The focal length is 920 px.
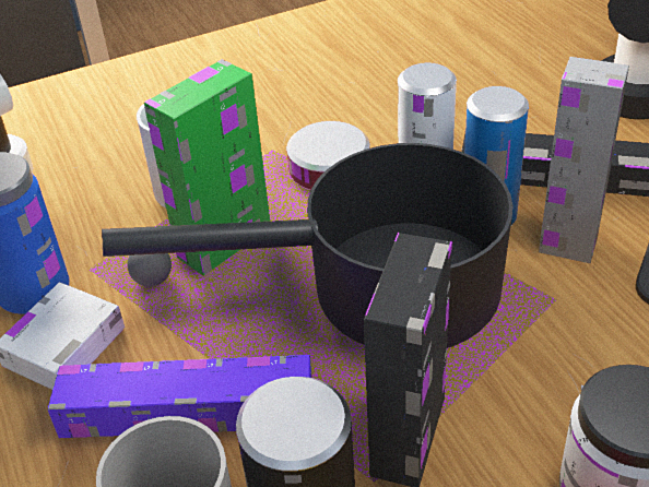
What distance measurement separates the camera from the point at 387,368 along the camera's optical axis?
59.6 centimetres

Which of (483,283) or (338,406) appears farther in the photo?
(483,283)

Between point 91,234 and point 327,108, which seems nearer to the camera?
point 91,234

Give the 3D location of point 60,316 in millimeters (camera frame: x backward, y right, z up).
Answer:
(-787, -225, -62)

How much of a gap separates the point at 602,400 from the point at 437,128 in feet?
1.082

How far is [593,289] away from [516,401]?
0.147 metres

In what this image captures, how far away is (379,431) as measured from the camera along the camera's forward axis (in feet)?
2.111

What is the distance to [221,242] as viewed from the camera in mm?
736

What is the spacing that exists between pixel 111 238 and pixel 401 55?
54.0 centimetres

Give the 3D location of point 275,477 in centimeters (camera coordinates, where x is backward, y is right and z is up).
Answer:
(-57.6, -3.0, -14.5)

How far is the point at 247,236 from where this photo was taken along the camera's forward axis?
74.0cm

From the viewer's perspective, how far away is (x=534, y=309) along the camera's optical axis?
801mm

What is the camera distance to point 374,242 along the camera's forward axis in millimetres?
870

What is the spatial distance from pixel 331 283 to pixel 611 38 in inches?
22.83

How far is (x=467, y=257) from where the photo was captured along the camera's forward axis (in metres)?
0.848

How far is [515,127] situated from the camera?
796 millimetres
